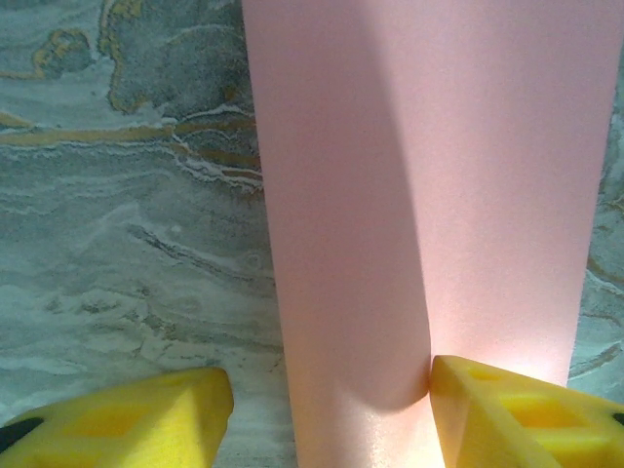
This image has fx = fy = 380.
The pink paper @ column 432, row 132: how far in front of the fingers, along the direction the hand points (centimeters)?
1.5 centimeters
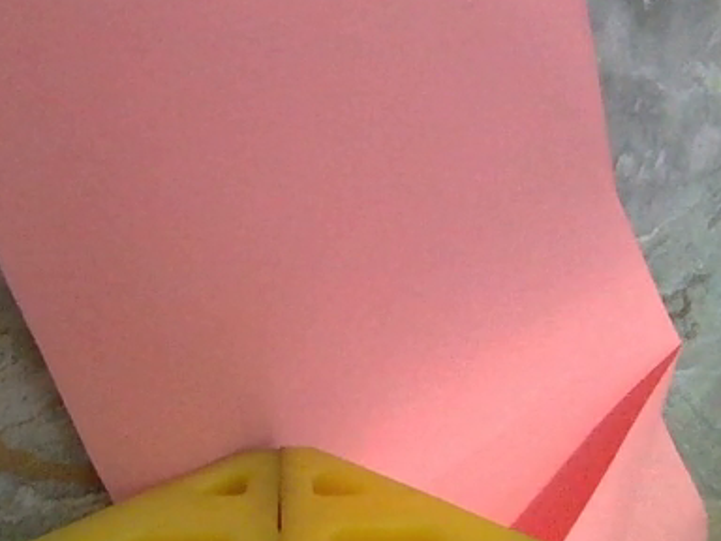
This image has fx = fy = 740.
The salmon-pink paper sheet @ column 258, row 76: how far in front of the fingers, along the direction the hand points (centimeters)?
1.3 centimeters
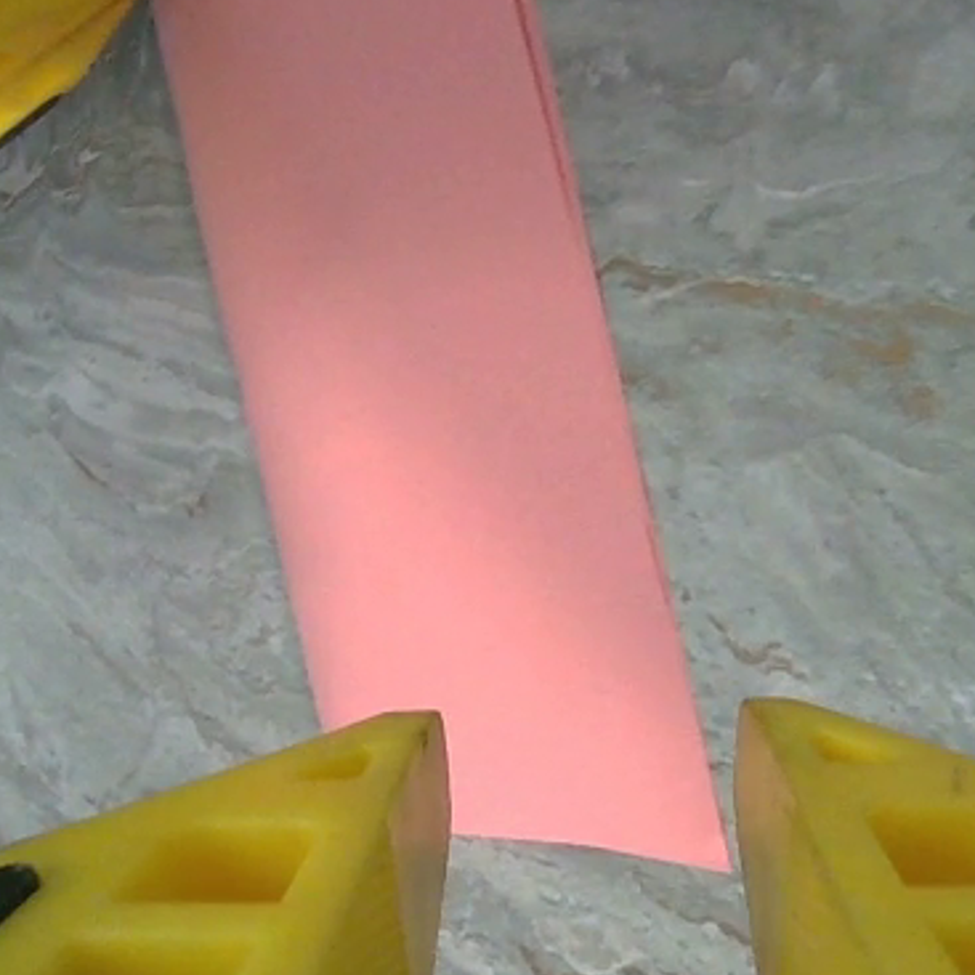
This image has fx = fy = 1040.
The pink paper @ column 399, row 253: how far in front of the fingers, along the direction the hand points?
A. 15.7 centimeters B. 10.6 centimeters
B
